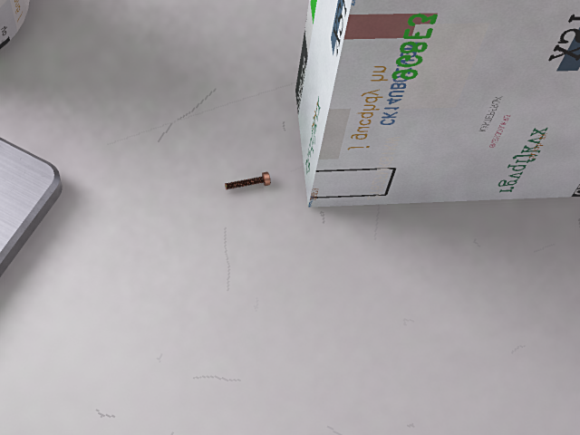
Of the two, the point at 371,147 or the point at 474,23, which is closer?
the point at 474,23

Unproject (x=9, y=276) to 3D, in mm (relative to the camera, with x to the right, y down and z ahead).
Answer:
(-109, 23, 399)

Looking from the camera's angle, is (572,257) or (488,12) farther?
(572,257)

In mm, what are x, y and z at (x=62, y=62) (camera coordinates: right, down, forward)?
(-100, -67, 447)

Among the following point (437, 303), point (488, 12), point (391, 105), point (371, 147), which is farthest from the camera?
point (437, 303)

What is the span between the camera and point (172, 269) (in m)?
0.41

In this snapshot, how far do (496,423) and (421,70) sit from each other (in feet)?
0.46

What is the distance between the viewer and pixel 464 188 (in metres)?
0.42

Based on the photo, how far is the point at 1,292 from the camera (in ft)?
1.30

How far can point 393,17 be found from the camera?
0.32m

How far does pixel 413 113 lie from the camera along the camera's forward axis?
1.203ft

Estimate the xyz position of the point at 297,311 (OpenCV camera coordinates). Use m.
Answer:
(0.003, 0.037, 0.403)

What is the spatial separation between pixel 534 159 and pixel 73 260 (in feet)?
0.61

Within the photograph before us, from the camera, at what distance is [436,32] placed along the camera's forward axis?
0.33 meters

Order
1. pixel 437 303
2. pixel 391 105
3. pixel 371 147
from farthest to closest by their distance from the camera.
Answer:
pixel 437 303, pixel 371 147, pixel 391 105

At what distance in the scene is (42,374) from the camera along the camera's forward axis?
1.255 ft

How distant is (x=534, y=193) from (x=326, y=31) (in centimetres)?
12.9

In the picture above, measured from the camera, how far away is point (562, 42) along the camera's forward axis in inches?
13.21

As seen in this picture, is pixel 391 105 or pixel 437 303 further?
pixel 437 303

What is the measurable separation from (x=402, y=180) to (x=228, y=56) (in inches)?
4.05

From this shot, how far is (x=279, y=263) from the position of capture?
1.351 feet

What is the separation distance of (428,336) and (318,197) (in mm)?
71

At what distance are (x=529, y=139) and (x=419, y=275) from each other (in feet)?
0.23
